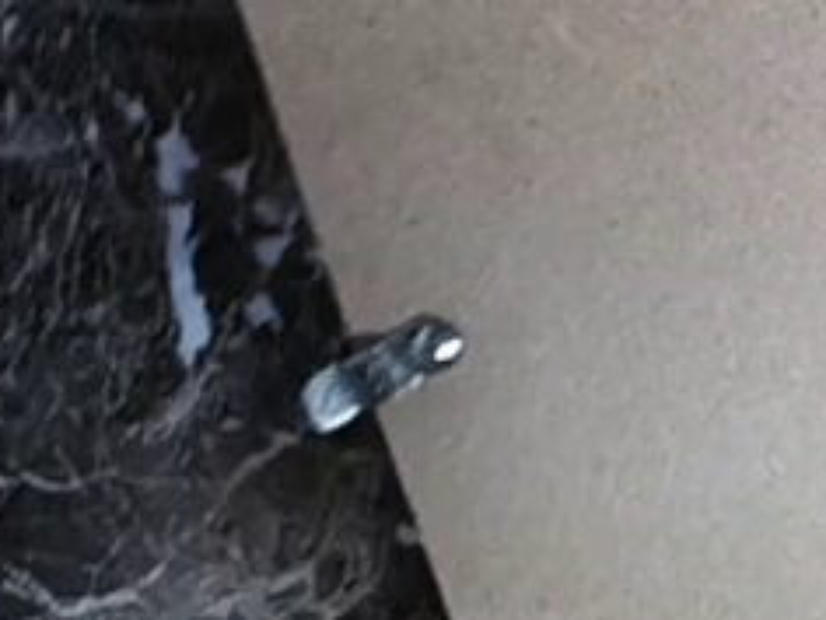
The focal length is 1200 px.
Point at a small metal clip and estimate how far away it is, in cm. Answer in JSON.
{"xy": [393, 362], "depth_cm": 15.6}
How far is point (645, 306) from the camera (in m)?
0.162
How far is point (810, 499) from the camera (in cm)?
16.7
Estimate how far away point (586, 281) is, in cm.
16.0
